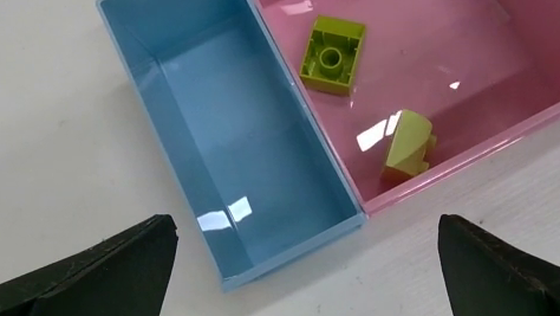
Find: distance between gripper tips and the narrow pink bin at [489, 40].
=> The gap is 209mm.
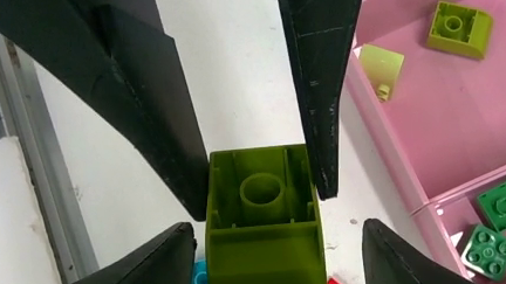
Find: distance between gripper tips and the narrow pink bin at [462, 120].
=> The gap is 266mm.
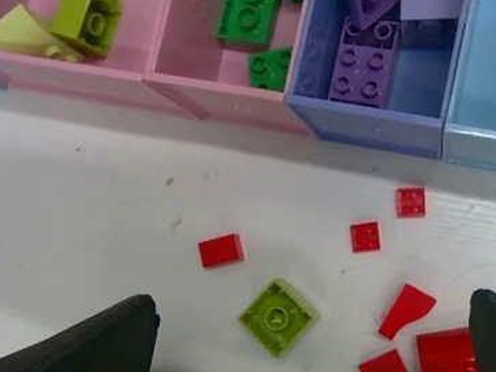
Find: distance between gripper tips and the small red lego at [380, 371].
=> The gap is 168mm.
